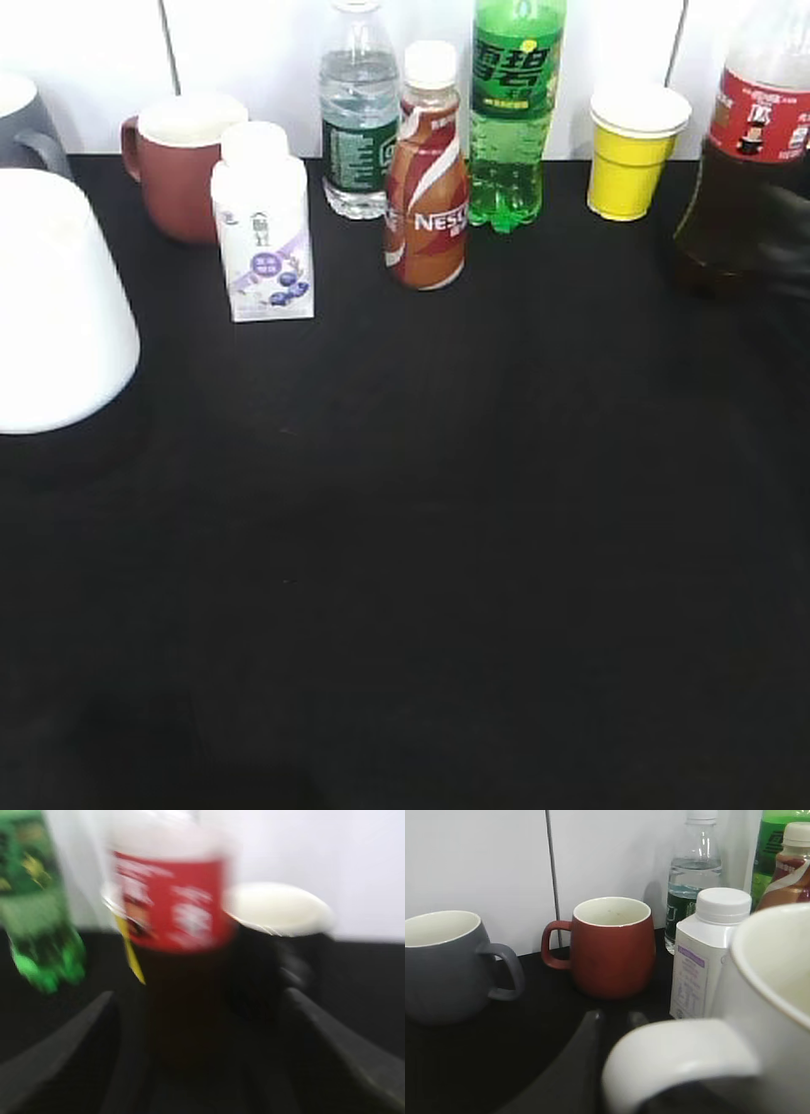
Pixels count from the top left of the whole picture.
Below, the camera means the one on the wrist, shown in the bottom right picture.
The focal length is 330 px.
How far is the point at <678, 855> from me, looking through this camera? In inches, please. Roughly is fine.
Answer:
15in
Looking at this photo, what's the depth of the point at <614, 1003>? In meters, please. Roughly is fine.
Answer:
0.33m
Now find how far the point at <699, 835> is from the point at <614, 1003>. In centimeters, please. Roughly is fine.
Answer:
20cm
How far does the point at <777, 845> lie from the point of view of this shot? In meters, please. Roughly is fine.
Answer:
0.37m
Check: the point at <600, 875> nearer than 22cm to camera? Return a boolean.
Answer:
false
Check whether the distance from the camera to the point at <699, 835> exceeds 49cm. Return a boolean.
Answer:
false
